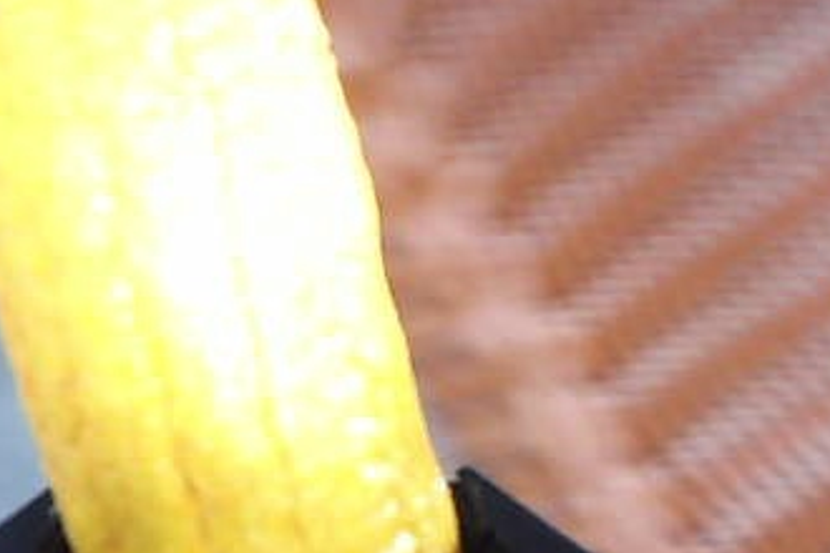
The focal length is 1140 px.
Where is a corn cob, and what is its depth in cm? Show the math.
Position in the image: (204, 305)
Edge pixels: (3, 339), (377, 229)
Apparent size = √((377 - 3)² + (339 - 229)²) = 390 px
Real size ≈ 4.4 cm
Distance from the camera = focal length · real size / apparent size = 1140 · 4.4 / 390 = 12.9 cm
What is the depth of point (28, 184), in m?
0.12
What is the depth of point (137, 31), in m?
0.12
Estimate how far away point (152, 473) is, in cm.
12.6
